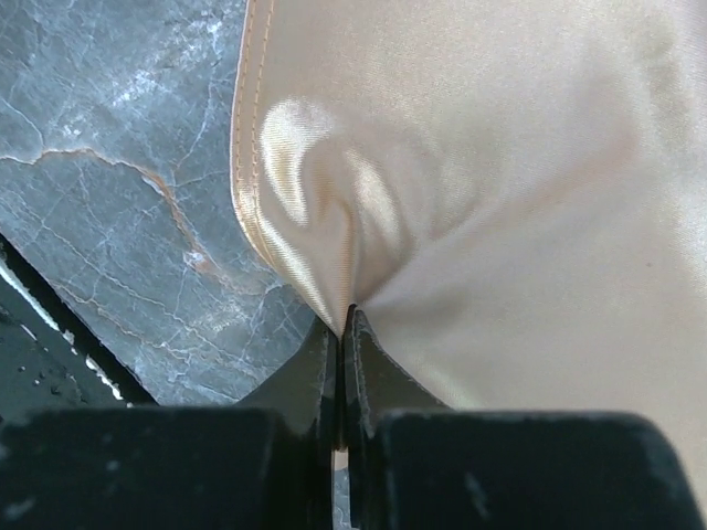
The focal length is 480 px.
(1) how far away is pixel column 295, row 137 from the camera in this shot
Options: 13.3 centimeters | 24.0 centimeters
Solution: 13.3 centimeters
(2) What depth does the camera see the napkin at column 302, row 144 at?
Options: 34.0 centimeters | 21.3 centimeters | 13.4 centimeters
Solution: 13.4 centimeters
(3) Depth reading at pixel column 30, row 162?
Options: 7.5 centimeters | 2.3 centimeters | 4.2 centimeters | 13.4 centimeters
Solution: 13.4 centimeters
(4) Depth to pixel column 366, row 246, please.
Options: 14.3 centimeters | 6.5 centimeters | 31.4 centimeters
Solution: 14.3 centimeters
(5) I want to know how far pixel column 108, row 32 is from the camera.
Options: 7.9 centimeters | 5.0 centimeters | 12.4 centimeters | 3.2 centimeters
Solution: 12.4 centimeters
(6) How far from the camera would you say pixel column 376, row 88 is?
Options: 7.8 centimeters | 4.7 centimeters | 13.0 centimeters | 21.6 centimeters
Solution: 13.0 centimeters
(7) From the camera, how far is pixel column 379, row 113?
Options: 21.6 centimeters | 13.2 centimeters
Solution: 13.2 centimeters
